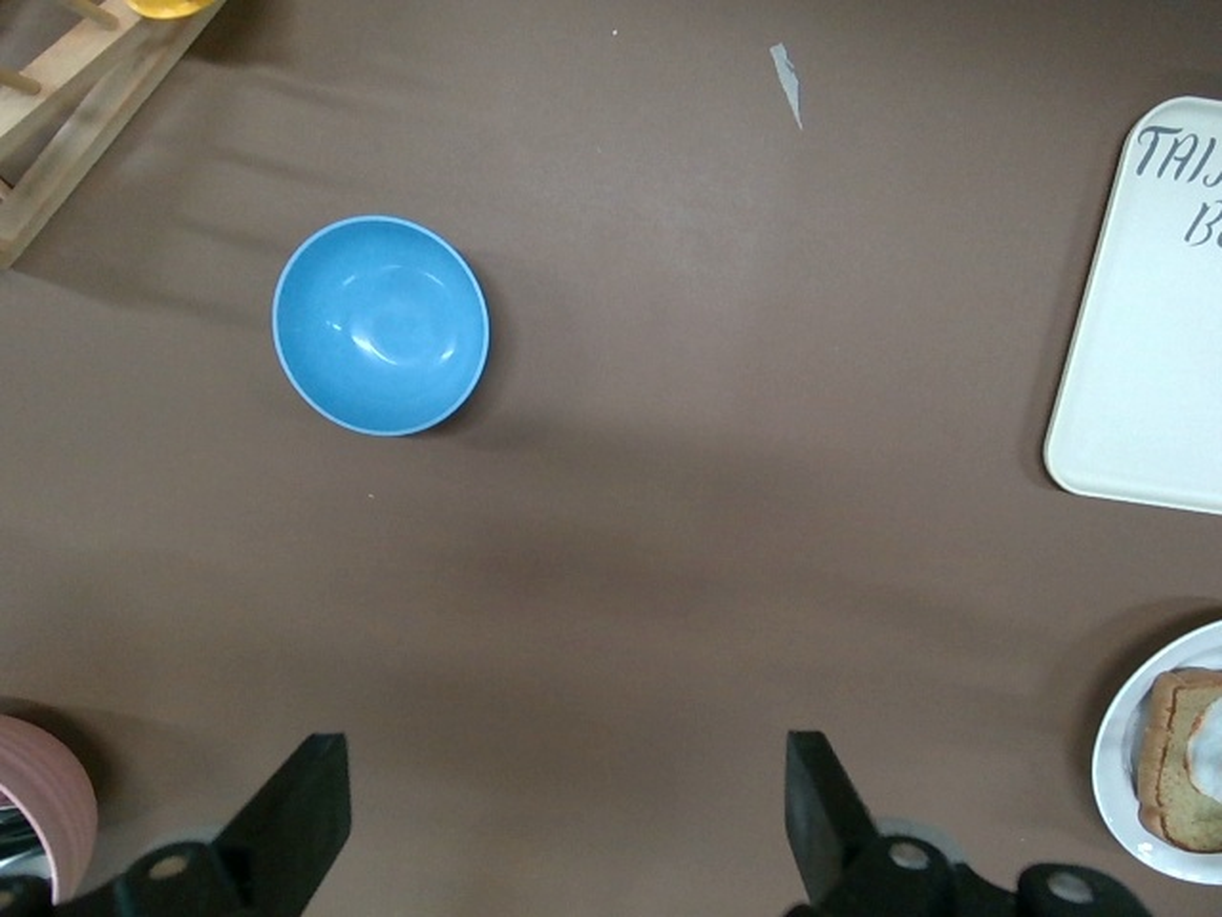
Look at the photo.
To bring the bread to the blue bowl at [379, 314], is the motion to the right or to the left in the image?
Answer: left
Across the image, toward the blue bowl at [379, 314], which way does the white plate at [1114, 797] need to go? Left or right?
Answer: left
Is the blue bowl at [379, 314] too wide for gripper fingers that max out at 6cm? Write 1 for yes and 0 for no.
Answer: 1
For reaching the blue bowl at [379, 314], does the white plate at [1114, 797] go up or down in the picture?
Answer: up
